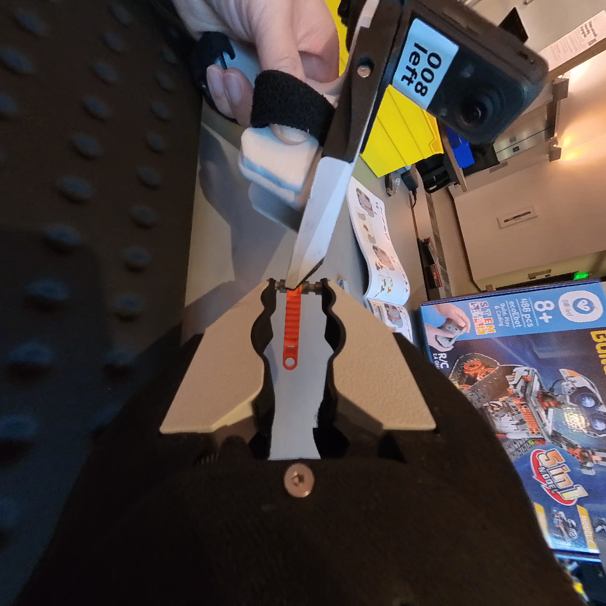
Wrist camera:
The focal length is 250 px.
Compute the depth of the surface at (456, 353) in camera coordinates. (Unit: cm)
about 37.2 cm
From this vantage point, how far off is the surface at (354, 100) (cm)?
about 11.0 cm
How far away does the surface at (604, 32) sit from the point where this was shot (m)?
about 2.165 m
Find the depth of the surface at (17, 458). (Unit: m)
about 0.074 m
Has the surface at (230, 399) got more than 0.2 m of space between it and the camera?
no
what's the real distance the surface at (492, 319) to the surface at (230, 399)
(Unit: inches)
about 16.4 in
